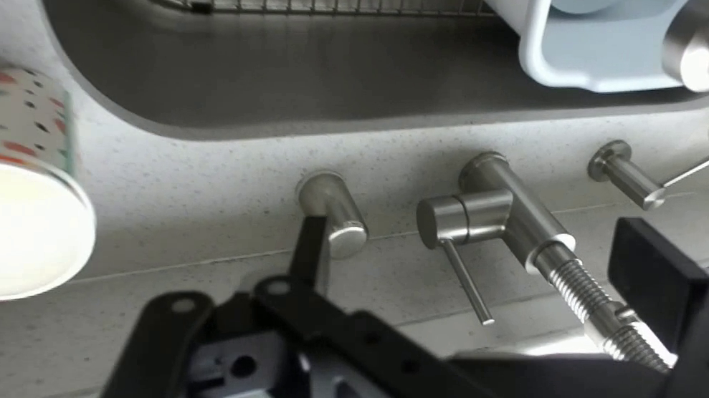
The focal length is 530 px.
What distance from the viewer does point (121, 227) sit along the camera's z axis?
421 mm

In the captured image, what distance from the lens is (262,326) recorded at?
113 millimetres

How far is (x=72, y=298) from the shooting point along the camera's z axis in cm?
42.6

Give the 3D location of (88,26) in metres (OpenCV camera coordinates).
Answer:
(-0.205, -0.134, 0.408)

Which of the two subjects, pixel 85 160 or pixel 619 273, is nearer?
pixel 619 273

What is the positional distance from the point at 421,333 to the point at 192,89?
11.18 inches

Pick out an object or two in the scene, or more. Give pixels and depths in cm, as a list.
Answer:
- faucet lever (467,280): 41.2 cm
- paper cup (8,104): 28.3 cm
- short metal post (338,207): 42.4 cm

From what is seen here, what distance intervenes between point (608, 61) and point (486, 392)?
557 mm

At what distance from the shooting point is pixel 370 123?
45.2 centimetres

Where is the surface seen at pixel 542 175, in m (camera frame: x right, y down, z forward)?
(0.197, -0.025, 0.546)

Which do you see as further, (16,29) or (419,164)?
(419,164)

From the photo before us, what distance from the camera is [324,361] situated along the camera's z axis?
0.304 ft

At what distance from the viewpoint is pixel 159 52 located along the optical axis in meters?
0.477

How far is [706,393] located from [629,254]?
0.078 m

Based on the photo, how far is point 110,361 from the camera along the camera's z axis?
38.9cm

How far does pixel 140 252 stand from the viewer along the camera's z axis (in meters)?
0.442

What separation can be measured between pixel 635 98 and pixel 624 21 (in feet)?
0.434
